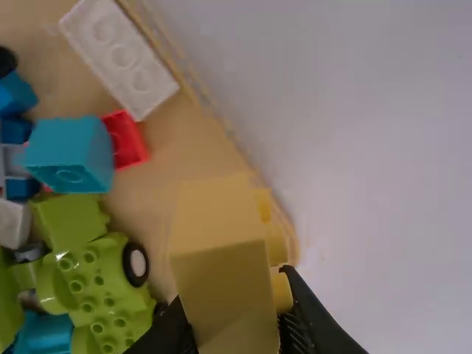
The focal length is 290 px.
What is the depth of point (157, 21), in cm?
16.1
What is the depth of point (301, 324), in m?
0.061
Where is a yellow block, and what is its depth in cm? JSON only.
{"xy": [225, 276], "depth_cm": 5.5}
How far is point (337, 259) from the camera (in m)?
0.196
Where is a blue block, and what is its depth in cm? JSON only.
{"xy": [70, 155], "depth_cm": 13.7}
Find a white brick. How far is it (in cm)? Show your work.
Position in the image: (122, 60)
Endpoints: (95, 73), (141, 35)
Span in the image = √((141 − 95)² + (73 − 35)²) = 60 px
Real span ≈ 3.3 cm
Distance from the camera = focal length × real span / span in the image = 290 × 3.3 / 60 = 15.9 cm
